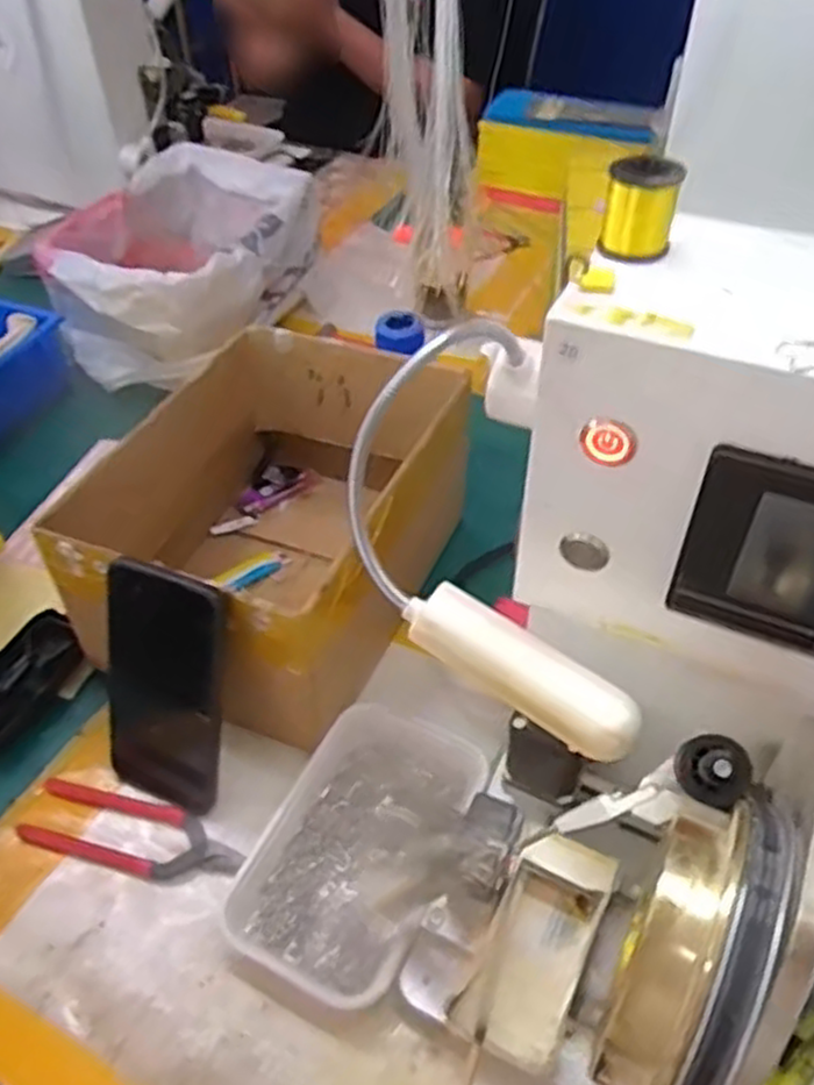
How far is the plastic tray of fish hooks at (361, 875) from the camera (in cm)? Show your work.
Opposite edges: (410, 717), (283, 994)
True size ≈ 18.0 cm
Apparent size = sqrt((410 - 283)^2 + (994 - 717)^2) = 305 px
Focal length ≈ 840 px
Distance = focal length * true size / apparent size = 840 * 18.0 / 305 = 49.6 cm
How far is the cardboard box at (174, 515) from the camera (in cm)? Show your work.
Opposite edges: (440, 364), (233, 727)
True size ≈ 30.0 cm
Apparent size = sqrt((440 - 233)^2 + (727 - 364)^2) = 418 px
Distance = focal length * true size / apparent size = 840 * 30.0 / 418 = 60.3 cm
